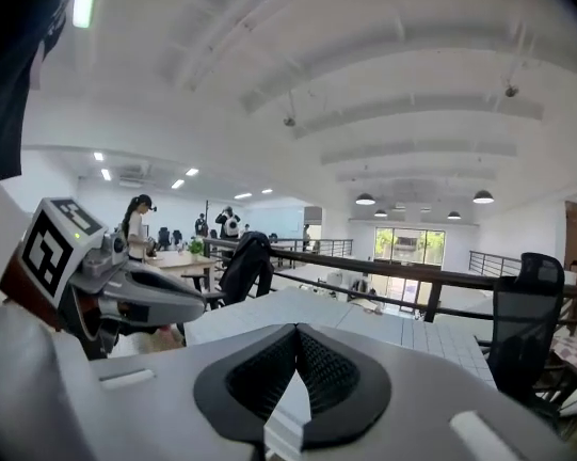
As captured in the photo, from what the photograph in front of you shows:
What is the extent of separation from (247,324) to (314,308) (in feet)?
1.244

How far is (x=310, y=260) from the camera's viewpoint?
1.217 metres

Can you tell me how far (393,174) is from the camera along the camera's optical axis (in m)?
4.113

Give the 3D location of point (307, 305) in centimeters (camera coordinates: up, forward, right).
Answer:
(-43.6, 87.2, 10.9)

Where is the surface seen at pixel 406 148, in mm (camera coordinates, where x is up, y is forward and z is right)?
(2003, 3109, 2776)

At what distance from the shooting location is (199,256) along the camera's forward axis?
218.8cm

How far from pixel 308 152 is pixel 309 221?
2455mm

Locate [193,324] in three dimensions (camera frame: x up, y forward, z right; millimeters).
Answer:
(-405, 585, -422)

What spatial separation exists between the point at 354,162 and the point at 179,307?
16.385ft

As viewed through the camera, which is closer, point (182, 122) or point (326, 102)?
point (182, 122)

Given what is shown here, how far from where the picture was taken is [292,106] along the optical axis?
2479mm

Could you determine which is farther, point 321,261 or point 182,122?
point 182,122

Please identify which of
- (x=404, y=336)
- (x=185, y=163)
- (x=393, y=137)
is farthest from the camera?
(x=393, y=137)

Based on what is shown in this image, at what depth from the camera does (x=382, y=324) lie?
2.077ft

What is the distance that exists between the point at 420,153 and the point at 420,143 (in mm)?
251

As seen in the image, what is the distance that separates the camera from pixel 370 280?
6.141 metres

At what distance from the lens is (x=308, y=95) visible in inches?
92.88

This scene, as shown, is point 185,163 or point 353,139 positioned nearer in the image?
point 185,163

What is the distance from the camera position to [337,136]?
3408mm

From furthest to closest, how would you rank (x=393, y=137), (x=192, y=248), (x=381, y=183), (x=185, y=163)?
(x=381, y=183) > (x=393, y=137) > (x=185, y=163) > (x=192, y=248)

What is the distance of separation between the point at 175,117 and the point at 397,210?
6.805m

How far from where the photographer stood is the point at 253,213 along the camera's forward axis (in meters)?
6.148

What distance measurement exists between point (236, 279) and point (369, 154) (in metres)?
4.177
